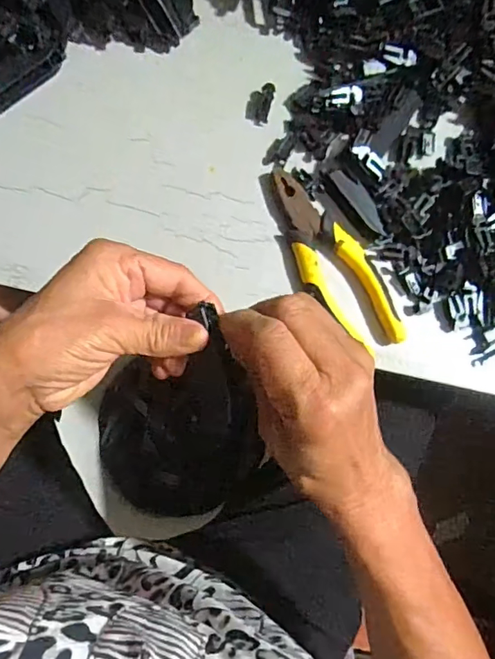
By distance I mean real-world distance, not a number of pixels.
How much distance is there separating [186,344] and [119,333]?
0.113 feet

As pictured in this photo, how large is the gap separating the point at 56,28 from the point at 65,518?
0.418 meters

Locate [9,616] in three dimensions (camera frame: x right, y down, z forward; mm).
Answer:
(-95, 115, 200)

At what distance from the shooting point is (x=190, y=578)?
36.4 centimetres

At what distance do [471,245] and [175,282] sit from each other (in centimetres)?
23.3

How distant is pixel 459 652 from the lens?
274 mm

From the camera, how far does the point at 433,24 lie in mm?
392

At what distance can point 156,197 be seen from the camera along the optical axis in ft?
1.269

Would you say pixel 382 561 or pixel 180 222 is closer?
pixel 382 561

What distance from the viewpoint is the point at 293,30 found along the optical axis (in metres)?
0.411

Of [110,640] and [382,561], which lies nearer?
[110,640]

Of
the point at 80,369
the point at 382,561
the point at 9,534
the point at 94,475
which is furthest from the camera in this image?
the point at 94,475

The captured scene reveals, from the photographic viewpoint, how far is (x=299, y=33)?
411 millimetres

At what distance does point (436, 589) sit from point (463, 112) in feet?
1.161

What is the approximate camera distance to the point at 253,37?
0.414m

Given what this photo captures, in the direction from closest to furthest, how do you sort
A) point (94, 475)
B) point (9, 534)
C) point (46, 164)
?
point (46, 164) < point (9, 534) < point (94, 475)

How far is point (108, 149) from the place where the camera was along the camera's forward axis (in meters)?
0.389

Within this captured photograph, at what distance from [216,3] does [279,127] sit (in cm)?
12.2

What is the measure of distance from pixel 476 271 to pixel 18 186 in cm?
35.2

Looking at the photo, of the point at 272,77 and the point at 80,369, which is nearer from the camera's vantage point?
the point at 80,369

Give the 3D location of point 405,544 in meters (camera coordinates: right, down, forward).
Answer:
(0.085, 0.117, 0.272)

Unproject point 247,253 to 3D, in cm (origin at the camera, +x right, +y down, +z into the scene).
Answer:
(0.0, -5.8, 38.2)

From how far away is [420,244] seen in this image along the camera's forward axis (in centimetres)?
38.3
